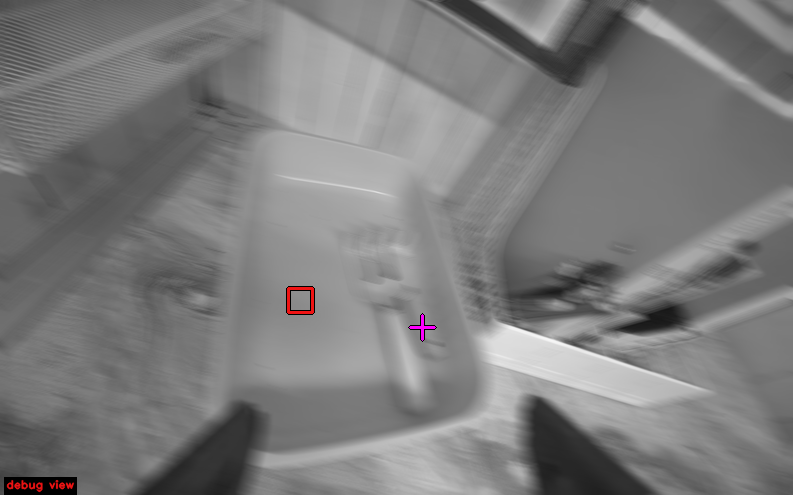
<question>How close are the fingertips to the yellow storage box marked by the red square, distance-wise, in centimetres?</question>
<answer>24.6</answer>
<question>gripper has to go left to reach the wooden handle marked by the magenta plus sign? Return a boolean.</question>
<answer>false</answer>
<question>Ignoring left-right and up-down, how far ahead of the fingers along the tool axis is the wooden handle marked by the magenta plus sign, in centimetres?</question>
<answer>19.8</answer>
